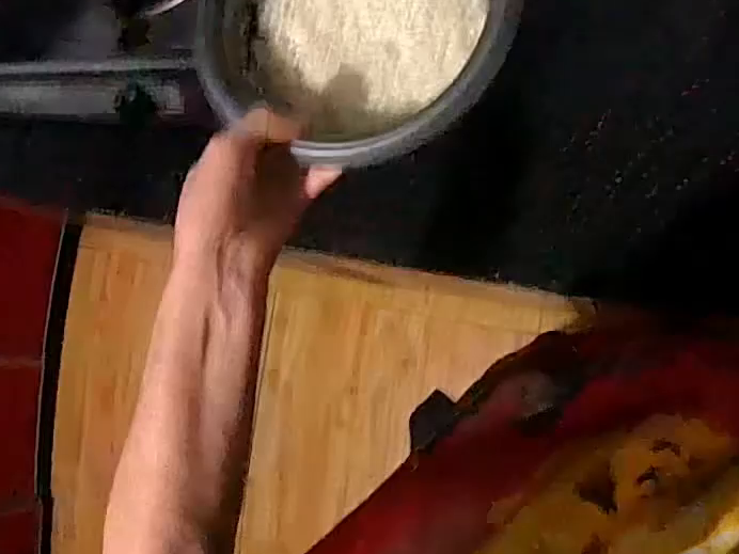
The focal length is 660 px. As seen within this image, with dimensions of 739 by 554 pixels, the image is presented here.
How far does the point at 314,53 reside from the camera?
16.17 inches

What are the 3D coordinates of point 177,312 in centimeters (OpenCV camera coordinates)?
(-9.9, 1.9, 33.1)

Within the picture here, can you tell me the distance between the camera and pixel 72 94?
0.65 meters

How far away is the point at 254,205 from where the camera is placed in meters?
0.35

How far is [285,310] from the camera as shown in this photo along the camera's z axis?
143.8cm

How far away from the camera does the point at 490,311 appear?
1.30 metres

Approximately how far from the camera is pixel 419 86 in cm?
39.5

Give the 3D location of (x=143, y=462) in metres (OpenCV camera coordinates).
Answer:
(-0.121, 0.098, 0.325)

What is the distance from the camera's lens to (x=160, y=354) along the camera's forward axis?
33.0 centimetres

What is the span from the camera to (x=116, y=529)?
1.068 feet

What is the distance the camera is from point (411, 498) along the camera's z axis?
25.4 centimetres

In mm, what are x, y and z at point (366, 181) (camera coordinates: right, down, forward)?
(-3, -83, 574)
